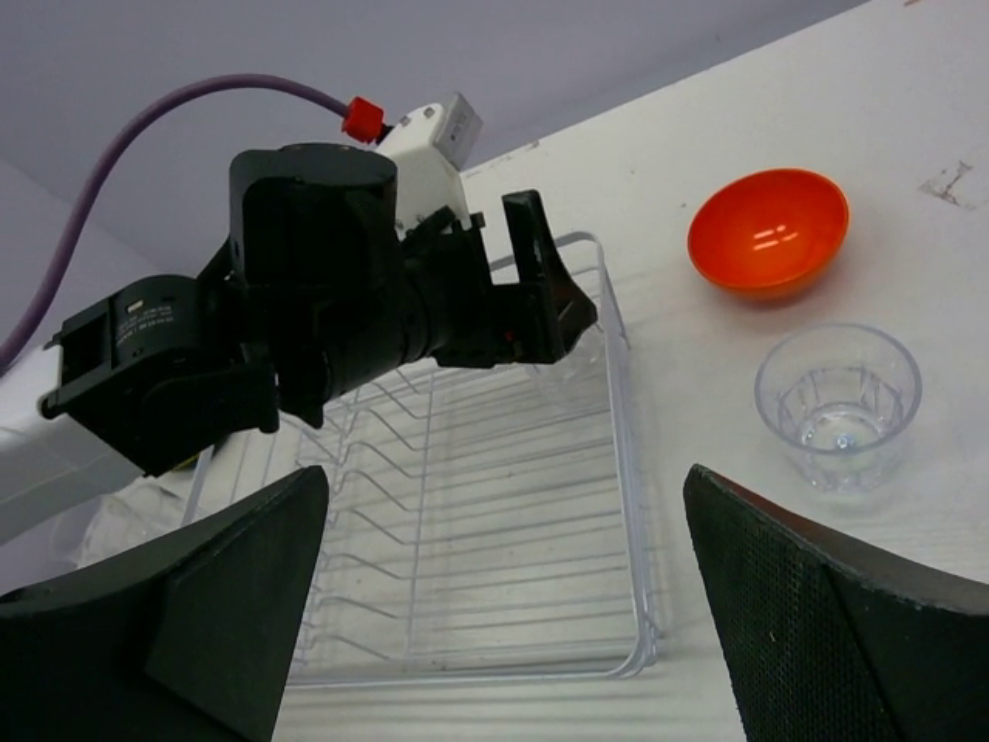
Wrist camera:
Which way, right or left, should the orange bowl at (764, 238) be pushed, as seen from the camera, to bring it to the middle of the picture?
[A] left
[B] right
A
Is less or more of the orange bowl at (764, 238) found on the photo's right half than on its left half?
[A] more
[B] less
A
